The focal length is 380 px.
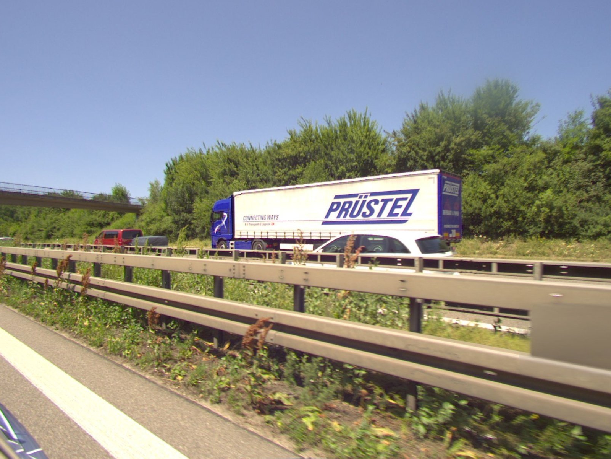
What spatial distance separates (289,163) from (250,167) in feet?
26.5

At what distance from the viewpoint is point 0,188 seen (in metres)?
46.2

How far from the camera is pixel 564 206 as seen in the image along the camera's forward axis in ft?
71.1

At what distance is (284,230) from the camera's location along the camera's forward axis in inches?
856

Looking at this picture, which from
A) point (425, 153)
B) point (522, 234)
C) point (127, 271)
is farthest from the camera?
point (425, 153)

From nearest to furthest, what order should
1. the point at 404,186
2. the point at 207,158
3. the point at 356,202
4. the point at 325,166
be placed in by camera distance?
1. the point at 404,186
2. the point at 356,202
3. the point at 325,166
4. the point at 207,158

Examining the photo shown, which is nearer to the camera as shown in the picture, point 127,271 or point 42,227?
point 127,271

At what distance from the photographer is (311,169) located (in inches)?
1352

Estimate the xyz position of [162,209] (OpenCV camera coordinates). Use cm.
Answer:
(-1850, -248, 4915)

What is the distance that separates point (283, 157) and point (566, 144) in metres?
23.6

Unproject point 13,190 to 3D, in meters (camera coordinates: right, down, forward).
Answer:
(-36.23, -4.72, 47.27)

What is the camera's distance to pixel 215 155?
143 ft

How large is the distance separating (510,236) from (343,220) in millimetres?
12607

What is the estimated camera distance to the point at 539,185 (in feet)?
75.9

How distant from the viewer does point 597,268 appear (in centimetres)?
401

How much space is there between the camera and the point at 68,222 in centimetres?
7236

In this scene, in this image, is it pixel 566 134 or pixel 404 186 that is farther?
pixel 566 134

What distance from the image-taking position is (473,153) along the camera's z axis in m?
25.4

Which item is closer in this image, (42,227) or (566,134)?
(566,134)

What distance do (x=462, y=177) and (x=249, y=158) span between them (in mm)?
31555

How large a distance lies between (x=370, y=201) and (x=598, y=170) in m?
15.9

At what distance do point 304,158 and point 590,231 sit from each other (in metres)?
23.5

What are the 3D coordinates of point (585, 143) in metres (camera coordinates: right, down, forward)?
(17.83, -5.31, 24.33)
